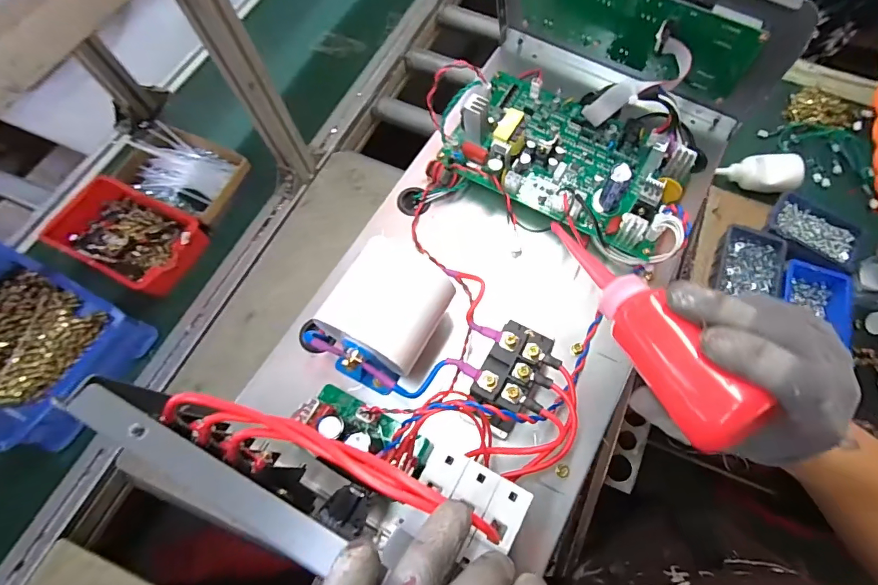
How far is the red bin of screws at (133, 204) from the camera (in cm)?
70.7
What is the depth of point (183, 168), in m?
0.732
